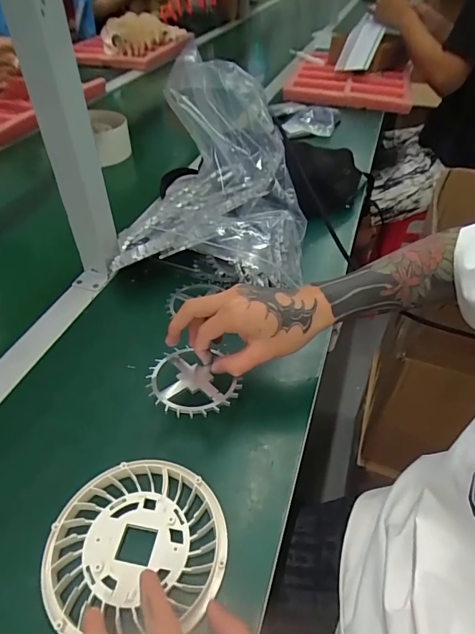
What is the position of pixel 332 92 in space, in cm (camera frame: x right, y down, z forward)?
(28.2, -66.6, 122.9)

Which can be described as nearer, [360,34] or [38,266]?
[38,266]

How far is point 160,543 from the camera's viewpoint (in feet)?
1.032

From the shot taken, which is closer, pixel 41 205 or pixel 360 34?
pixel 41 205

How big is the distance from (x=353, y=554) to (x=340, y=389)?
0.796 metres

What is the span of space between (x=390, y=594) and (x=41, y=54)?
55.6cm

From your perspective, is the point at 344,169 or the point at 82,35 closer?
the point at 344,169

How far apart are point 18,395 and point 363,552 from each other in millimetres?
374

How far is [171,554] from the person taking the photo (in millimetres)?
309

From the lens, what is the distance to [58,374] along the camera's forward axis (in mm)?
447

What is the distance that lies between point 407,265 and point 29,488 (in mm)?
404

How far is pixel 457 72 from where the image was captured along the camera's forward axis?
1.167m

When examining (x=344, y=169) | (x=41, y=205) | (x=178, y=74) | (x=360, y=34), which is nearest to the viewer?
(x=178, y=74)

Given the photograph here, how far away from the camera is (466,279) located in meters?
0.381

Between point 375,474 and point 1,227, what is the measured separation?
91.0 cm

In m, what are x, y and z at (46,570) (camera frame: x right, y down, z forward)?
(-0.139, 0.184, 0.300)

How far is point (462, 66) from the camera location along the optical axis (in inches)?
46.01

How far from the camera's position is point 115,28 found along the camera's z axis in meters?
1.453

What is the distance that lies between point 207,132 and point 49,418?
0.384m

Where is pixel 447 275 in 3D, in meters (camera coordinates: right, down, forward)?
(0.210, -0.042, 0.413)

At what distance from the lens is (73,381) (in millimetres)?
449

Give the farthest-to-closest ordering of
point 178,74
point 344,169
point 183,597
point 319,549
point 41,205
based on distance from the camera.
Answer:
point 41,205
point 344,169
point 178,74
point 319,549
point 183,597

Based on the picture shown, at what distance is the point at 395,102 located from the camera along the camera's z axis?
4.004 feet
